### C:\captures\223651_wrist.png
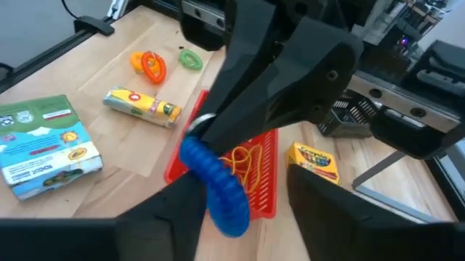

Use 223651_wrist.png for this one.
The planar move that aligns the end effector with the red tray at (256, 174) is 2 centimeters to the right and 10 centimeters down.
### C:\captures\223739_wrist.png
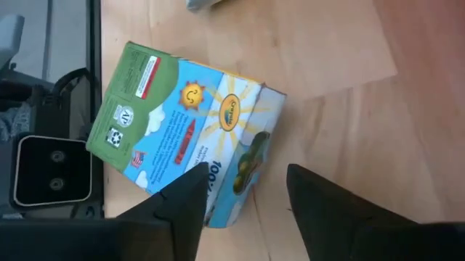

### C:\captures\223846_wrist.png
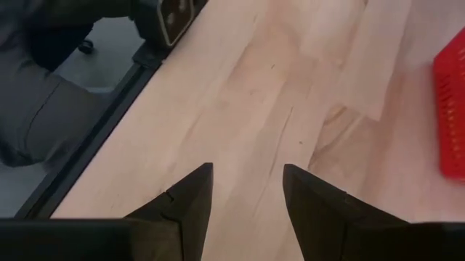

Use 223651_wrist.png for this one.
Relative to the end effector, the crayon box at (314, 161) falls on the right.
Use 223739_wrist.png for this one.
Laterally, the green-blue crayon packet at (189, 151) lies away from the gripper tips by 3 centimeters to the left.
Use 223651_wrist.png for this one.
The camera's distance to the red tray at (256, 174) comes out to 30 centimeters.
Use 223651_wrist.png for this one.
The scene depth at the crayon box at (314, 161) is 35 centimeters.
